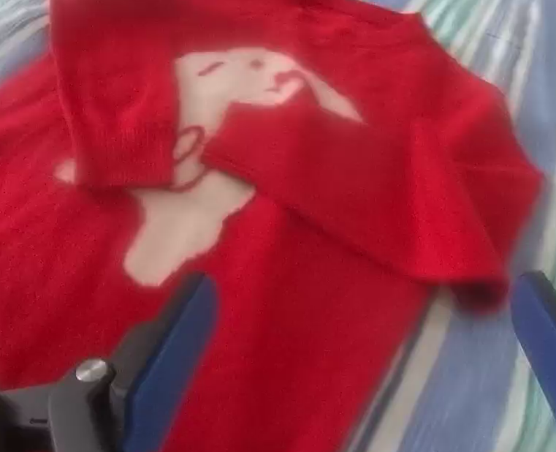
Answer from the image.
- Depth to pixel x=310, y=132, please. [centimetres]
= 30.4
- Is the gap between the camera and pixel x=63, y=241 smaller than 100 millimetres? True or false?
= False
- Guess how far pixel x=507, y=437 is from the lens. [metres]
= 0.221
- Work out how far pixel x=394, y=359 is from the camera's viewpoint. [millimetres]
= 243
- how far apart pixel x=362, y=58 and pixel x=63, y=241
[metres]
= 0.274
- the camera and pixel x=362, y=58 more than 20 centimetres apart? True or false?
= True
